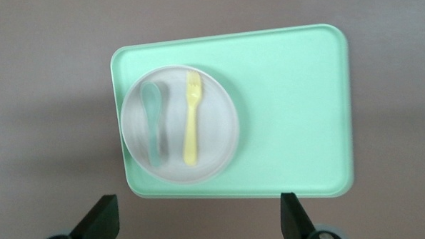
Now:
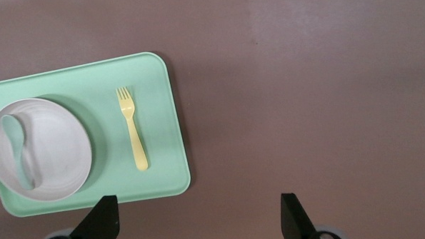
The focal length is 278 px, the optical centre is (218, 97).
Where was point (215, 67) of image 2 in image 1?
[403, 50]
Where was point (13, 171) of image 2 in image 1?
[142, 145]
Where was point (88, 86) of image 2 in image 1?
[243, 59]
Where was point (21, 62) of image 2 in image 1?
[170, 25]
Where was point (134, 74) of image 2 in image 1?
[301, 50]
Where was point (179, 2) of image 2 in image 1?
out of view
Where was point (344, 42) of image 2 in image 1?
out of view
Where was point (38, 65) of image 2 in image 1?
[189, 30]
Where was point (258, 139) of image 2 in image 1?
out of view
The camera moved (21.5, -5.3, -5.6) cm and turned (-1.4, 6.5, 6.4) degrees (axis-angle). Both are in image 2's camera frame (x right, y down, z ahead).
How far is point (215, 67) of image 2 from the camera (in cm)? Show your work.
In image 1: (403, 50)
Lens distortion: small
Corrected for the turn = (403, 50) rotated by (1.4, -6.5, -6.4) degrees = (355, 29)
Disparity in x = 355 - 215 = 140 px
Pixels from centre = 355 - 218 = 137 px
Depth = (focal length * move right - pixels from centre * move ahead) / disparity = (278 * 21.5 - 137 * (-5.6)) / 140 = (5977 - (-767.2)) / 140 = 6744.2 / 140 = 48.2 cm
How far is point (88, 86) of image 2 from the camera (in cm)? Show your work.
In image 1: (243, 59)
Lens distortion: small
Corrected for the turn = (243, 59) rotated by (1.4, -6.5, -6.4) degrees = (207, 51)
Disparity in x = 207 - 88 = 119 px
Pixels from centre = 207 - 218 = -11 px
Depth = (focal length * move right - pixels from centre * move ahead) / disparity = (278 * 21.5 - (-11) * (-5.6)) / 119 = (5977 - 61.6) / 119 = 5915.4 / 119 = 49.7 cm
